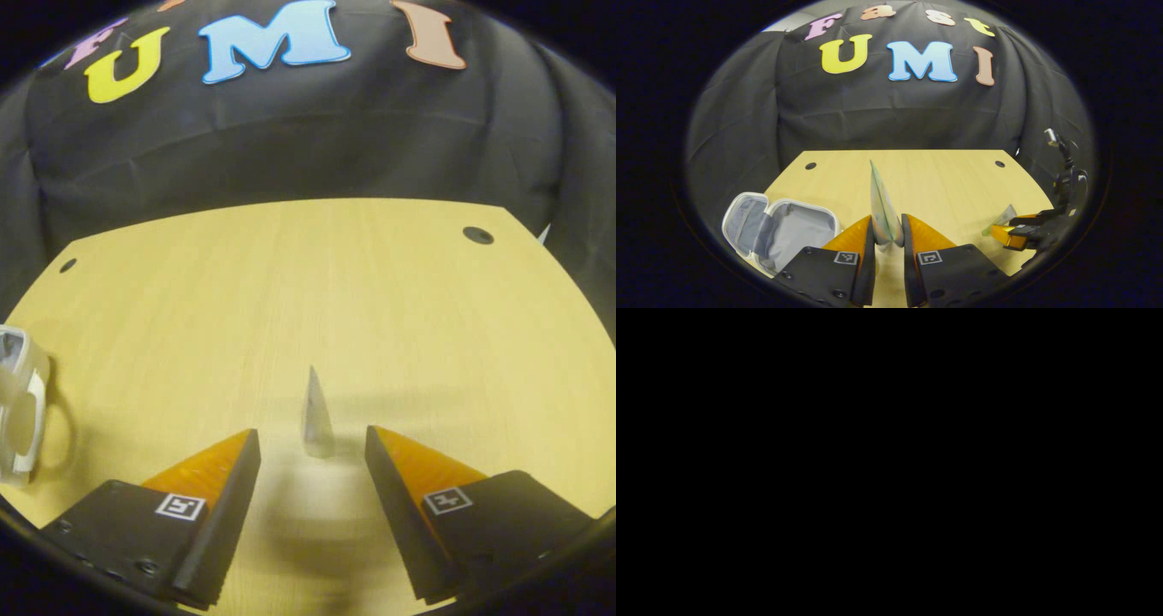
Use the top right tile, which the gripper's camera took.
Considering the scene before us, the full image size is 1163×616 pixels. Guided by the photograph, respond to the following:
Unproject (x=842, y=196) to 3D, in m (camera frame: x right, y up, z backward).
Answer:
(-0.160, -0.154, -0.433)

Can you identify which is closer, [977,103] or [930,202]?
[930,202]

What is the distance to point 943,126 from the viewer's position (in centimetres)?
78.2

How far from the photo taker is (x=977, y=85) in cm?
60.8

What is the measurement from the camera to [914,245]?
0.079m

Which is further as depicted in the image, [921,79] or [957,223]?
[921,79]

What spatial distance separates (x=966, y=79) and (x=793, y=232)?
112.4 cm

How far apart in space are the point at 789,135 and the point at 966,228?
127.3cm

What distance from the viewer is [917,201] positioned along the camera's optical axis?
402 millimetres

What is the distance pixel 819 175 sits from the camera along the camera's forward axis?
1.772 ft

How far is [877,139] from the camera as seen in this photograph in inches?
34.04

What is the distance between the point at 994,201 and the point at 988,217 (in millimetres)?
89

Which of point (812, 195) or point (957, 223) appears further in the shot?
point (812, 195)

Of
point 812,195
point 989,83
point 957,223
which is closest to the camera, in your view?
point 957,223

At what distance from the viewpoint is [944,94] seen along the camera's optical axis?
68.1cm

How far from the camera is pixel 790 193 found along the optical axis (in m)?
0.427

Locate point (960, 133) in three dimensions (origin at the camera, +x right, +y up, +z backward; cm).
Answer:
(46.3, 17.2, -79.3)

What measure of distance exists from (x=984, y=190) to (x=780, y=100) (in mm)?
1423

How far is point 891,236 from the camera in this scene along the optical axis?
0.090 meters

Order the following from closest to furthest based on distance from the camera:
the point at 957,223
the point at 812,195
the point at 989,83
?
the point at 957,223 → the point at 812,195 → the point at 989,83

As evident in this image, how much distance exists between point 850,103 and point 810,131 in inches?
15.39

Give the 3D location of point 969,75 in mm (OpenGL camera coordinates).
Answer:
(489, 560, -585)

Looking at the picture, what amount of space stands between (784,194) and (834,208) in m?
0.254
